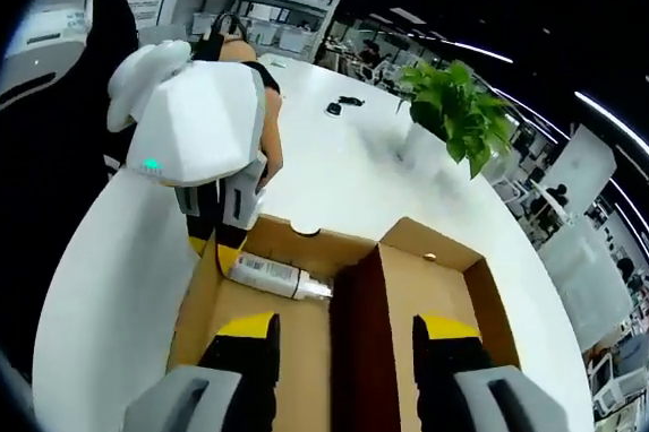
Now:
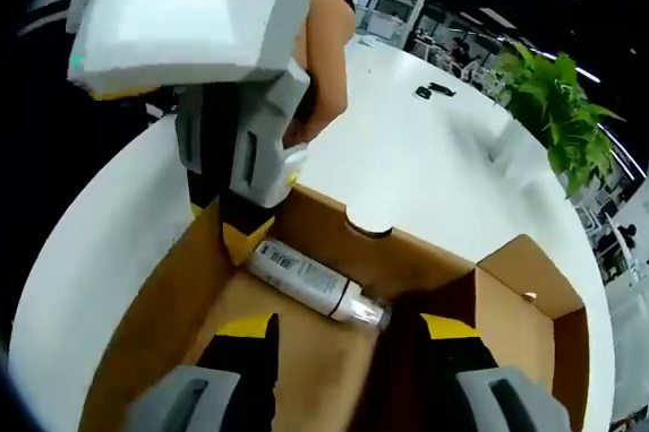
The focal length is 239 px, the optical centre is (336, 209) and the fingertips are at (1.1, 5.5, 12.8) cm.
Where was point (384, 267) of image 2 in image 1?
[321, 256]
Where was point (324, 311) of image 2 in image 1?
[288, 295]
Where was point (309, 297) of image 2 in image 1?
[276, 287]
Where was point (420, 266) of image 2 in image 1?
[343, 250]
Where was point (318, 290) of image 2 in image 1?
[281, 280]
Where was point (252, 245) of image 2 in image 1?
[235, 257]
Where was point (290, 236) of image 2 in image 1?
[255, 247]
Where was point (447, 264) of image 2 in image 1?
[361, 245]
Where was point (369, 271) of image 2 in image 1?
[312, 261]
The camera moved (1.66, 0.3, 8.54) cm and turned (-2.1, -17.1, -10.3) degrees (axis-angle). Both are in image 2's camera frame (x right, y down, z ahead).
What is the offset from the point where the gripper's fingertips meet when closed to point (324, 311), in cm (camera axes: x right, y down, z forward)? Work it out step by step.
In image 1: (288, 295)
Lens distortion: small
Corrected for the turn = (288, 295) rotated by (2.1, 17.1, 10.3) degrees = (346, 280)
Disparity in y = 280 - 311 = -31 px
Pixels from centre = 280 - 209 = 71 px
Depth = (focal length × move down - pixels from centre × move ahead) / disparity = (239 × 0.3 - 71 × 8.54) / (-31) = (71.7 - 606.34) / (-31) = -534.64 / (-31) = 17.2 cm
Right of the camera ≈ -0.9 cm
Down from the camera ≈ 7.9 cm
Offset = (right, down, depth) - fingertips = (-0.9, 7.9, 17.2) - (1.1, 5.5, 12.8) = (-2.0, 2.4, 4.4) cm
Would the fingertips close on that exact spot? no
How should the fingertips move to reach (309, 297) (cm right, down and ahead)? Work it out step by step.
In image 1: (276, 287)
Lens distortion: too large to triangulate
Depth ≈ 16.0 cm
Right of the camera ≈ -1.9 cm
Down from the camera ≈ 6.3 cm
Offset = (right, down, depth) - fingertips = (-1.9, 6.3, 16.0) - (1.1, 5.5, 12.8) = (-3.0, 0.8, 3.2) cm
Would the fingertips close on that exact spot? no
